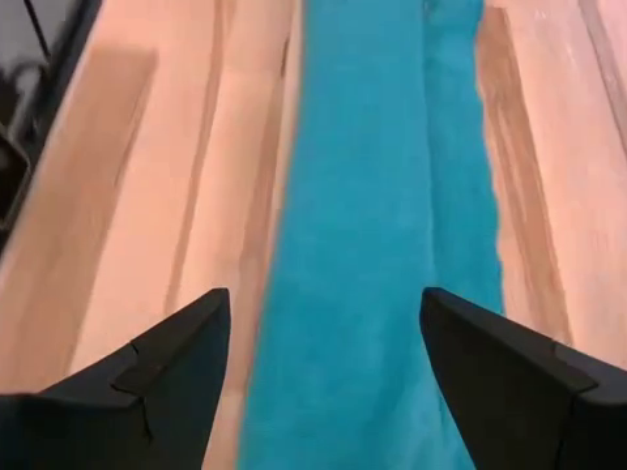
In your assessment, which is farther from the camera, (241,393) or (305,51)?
(305,51)

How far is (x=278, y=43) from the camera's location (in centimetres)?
33.1

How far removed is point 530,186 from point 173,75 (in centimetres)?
26.7

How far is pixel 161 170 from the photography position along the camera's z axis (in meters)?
0.267

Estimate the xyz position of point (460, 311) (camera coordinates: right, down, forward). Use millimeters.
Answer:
(31, 16, 90)

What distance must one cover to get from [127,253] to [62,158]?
0.082 meters

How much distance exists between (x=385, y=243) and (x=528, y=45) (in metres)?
0.246

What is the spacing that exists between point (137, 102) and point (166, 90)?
0.022 metres

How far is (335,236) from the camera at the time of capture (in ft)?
0.846

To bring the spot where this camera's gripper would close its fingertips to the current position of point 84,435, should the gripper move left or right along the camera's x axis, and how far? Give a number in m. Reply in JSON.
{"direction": "left", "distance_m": 0.029}

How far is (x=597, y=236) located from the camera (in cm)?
28.9

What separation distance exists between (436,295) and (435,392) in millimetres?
144

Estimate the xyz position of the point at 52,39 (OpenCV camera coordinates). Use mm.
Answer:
(-194, -145, 304)

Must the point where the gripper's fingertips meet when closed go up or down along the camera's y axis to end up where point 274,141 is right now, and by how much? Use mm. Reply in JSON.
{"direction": "up", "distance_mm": 83}

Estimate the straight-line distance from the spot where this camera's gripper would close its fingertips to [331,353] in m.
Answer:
0.125

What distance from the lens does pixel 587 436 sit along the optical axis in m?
0.057

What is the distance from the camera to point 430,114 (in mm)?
318

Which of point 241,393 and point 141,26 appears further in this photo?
point 141,26

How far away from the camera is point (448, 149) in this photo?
1.002 feet

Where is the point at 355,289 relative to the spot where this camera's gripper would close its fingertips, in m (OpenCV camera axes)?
(0.018, 0.012, 0.135)

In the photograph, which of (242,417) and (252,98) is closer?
(242,417)

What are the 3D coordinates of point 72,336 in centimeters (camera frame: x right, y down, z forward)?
(-12.7, 5.3, 21.6)

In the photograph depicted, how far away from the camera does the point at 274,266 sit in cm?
24.6

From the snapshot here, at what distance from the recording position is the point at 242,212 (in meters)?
0.261

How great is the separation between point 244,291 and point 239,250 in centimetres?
2.6
